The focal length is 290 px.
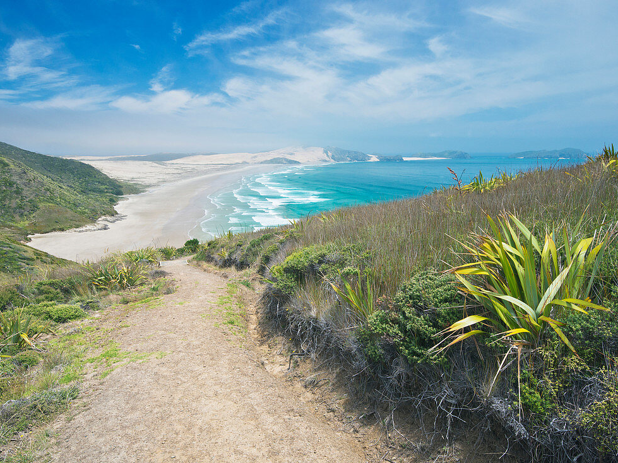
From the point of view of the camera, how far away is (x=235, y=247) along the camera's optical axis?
36.8ft

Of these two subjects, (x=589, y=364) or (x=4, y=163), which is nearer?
(x=589, y=364)

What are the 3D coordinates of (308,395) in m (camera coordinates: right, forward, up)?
(-0.01, 3.50, -1.99)

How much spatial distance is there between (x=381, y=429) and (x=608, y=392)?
1.75 meters

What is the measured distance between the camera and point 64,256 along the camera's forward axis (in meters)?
20.7

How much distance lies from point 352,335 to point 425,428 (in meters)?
1.10

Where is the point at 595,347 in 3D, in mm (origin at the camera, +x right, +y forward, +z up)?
(2021, 2024, -818)

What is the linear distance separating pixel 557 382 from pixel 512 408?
0.35 m

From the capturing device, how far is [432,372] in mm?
2617

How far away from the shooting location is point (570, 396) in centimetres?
198

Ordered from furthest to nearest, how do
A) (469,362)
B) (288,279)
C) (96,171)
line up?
1. (96,171)
2. (288,279)
3. (469,362)

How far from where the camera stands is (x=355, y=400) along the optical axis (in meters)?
3.14

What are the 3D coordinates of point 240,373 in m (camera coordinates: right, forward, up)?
(-0.90, 3.81, -1.87)

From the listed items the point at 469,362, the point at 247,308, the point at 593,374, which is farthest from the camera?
the point at 247,308

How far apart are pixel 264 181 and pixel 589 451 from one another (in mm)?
69159

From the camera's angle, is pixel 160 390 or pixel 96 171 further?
pixel 96 171

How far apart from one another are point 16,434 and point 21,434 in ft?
0.13

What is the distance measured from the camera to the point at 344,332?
11.5 ft

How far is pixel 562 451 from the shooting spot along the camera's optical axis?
1.92 m

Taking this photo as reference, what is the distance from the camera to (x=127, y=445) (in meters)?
2.61

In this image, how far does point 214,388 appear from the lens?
342 centimetres

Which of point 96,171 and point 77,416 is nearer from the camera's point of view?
point 77,416

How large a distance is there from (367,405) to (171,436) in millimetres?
1924
